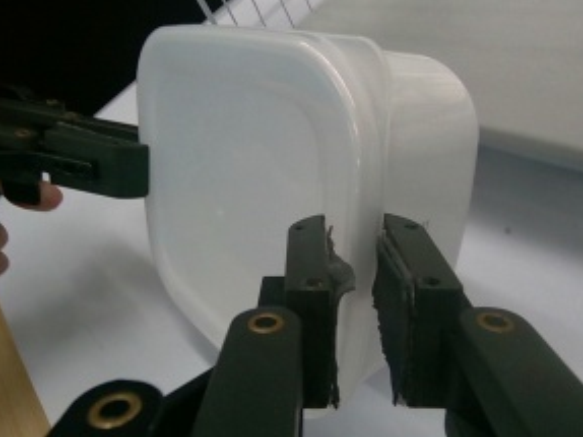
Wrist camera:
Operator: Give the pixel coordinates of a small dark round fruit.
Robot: Not in frame.
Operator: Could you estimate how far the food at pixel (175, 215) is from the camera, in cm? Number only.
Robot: Not in view.
